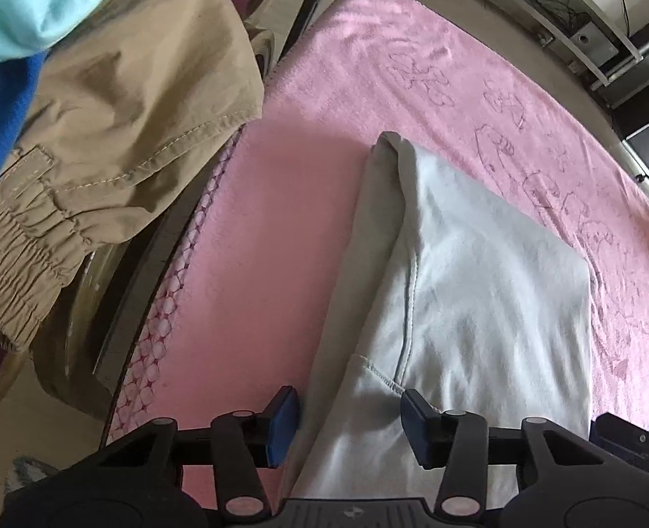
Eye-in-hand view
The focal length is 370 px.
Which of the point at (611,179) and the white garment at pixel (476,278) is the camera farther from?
the point at (611,179)

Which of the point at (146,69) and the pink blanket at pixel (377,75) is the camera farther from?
the pink blanket at pixel (377,75)

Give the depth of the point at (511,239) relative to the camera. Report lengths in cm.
22.5 centimetres

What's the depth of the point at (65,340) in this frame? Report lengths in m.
0.131 metres

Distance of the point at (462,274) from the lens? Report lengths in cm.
19.5 centimetres

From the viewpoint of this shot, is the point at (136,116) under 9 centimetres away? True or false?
false

